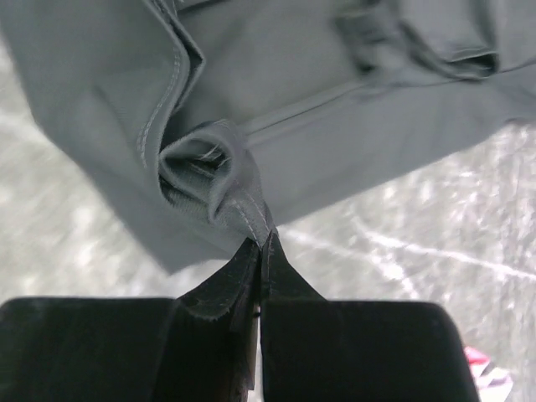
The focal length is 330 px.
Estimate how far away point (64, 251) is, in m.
0.245
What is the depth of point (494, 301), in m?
0.330
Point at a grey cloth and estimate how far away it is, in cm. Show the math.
Pixel: (343, 95)
Edges: (47, 134), (489, 134)
Size in pixels = 489 - 47 = 442 px
Physical size ≈ 33.5 cm
Depth = focal length × physical size / size in pixels = 330 × 33.5 / 442 = 25.0 cm
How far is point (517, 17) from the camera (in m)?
0.248
